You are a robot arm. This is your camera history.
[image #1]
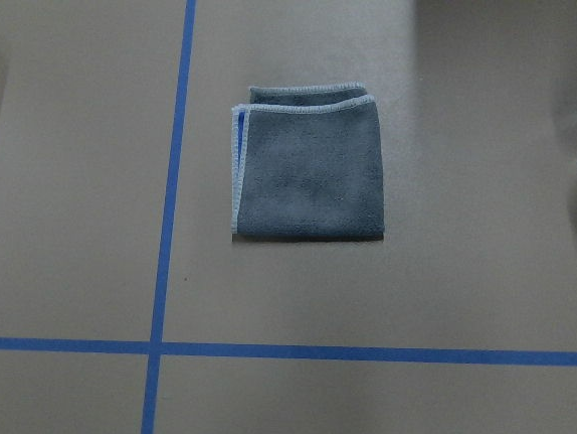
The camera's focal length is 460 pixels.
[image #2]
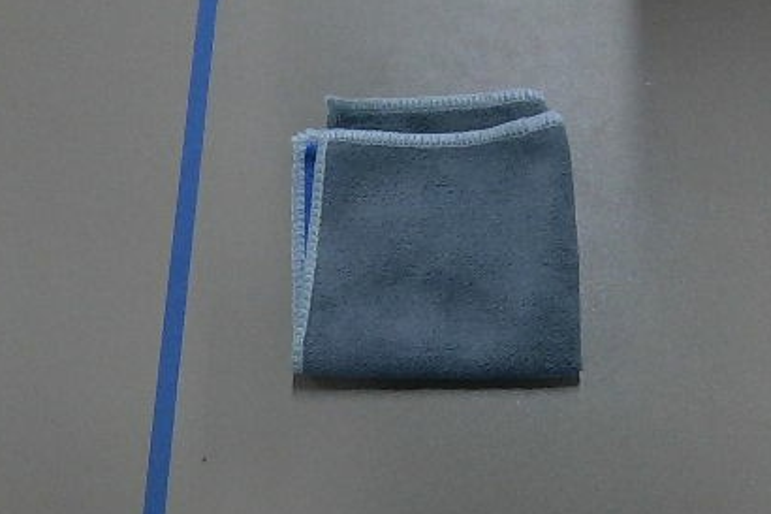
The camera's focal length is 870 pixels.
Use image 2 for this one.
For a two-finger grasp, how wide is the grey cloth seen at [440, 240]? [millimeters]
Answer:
128 millimeters
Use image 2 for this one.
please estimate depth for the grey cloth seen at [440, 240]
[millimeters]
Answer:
387 millimeters
